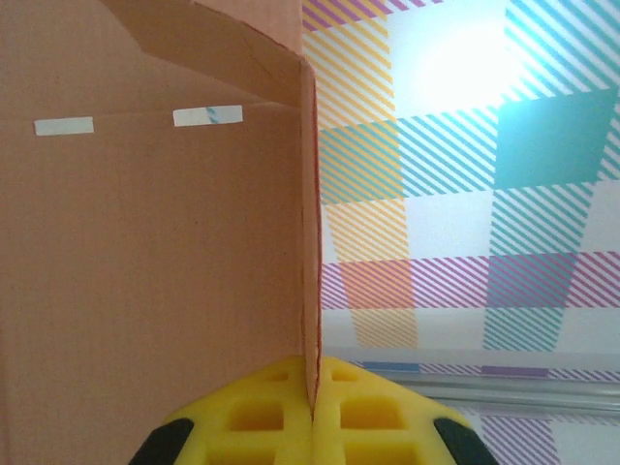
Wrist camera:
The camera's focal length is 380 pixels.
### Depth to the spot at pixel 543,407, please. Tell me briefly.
About 20.7 inches from the camera.

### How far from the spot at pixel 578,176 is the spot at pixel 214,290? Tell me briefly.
~14.7 inches

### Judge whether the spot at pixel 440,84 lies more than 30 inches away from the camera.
nope

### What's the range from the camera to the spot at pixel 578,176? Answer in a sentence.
That's 13.9 inches.

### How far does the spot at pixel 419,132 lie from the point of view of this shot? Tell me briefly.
Around 14.0 inches.

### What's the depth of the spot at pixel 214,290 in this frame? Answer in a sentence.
It's 5.0 inches away.

